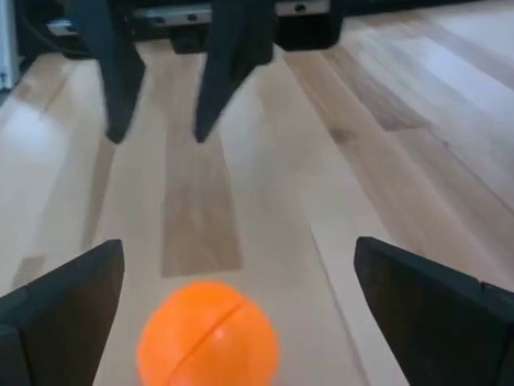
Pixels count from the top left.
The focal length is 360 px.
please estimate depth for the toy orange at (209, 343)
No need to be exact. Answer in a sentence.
The estimated depth of the toy orange at (209, 343) from the camera is 12cm.

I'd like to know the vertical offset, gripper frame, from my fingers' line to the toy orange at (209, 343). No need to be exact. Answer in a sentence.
In the wrist camera image, the vertical offset of the toy orange at (209, 343) from the gripper's pointing line is 3cm down.

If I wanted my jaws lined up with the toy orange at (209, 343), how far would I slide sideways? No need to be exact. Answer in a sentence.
Measured left/right from the fingertips, the toy orange at (209, 343) sits 1cm left.

